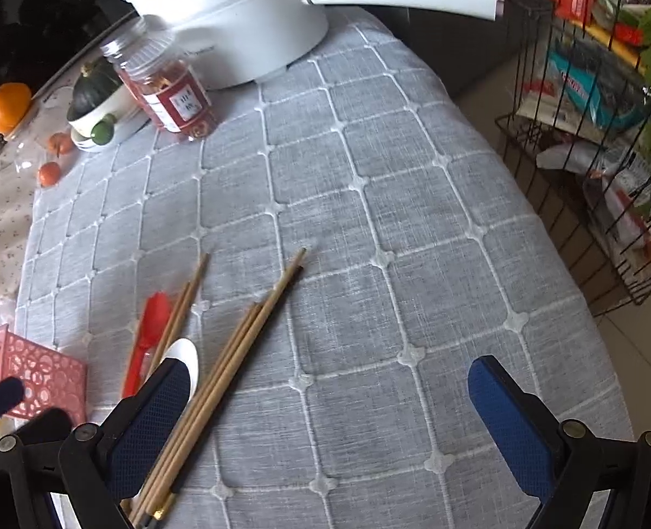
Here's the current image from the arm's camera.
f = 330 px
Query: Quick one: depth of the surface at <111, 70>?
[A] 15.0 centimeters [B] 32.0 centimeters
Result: B
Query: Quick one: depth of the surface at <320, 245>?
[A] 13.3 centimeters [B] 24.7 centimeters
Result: B
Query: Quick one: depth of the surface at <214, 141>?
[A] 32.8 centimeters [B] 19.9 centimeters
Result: A
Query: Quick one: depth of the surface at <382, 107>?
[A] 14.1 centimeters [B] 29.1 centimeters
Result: B
